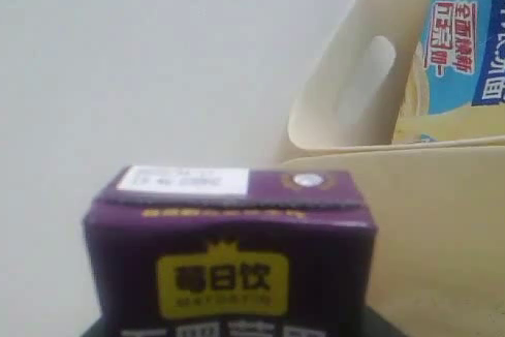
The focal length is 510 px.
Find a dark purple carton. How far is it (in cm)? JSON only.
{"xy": [230, 271], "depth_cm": 8.7}
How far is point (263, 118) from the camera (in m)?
0.349
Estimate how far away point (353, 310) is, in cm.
9.0
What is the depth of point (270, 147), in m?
0.354
